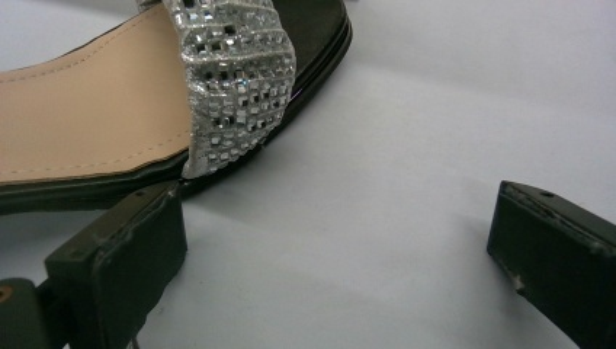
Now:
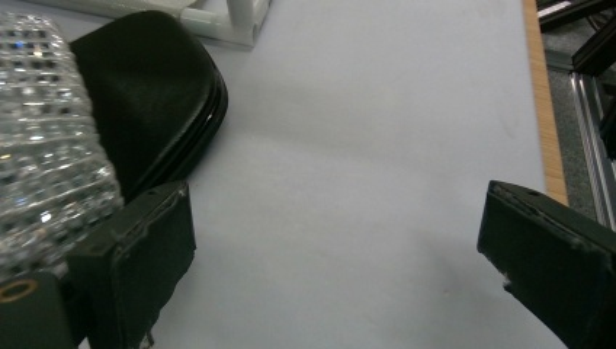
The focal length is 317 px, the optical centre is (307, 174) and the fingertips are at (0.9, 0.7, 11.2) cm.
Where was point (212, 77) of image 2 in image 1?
[342, 8]
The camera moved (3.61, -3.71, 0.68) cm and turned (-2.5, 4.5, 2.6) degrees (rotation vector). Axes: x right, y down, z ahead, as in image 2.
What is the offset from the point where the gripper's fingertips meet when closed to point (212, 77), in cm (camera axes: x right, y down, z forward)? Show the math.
Match in image 1: (342, 8)
Lens distortion: small
Without the rotation = (342, 8) rotated by (2.5, -4.5, -2.6) degrees = (309, -10)
Shift in x = 309 - 212 = 97 px
Pixels from centre = 309 - 307 = 2 px
Depth = (focal length · move right - pixels from centre · move ahead) / shift = (317 · 3.61 - 2 · 0.68) / 97 = (1144.37 - 1.36) / 97 = 1143.01 / 97 = 11.8 cm
Right of the camera = (x - centre x) · depth / focal length = (212 - 307) · 11.8 / 317 = -3.5 cm
Down from the camera = (y - centre y) · depth / focal length = (77 - 174) · 11.8 / 317 = -3.6 cm
From the fingertips = (right, down, depth) - fingertips = (-3.5, -3.6, 11.8) - (0.9, 0.7, 11.2) = (-4.4, -4.3, 0.6) cm
Is that point where the fingertips would close? no
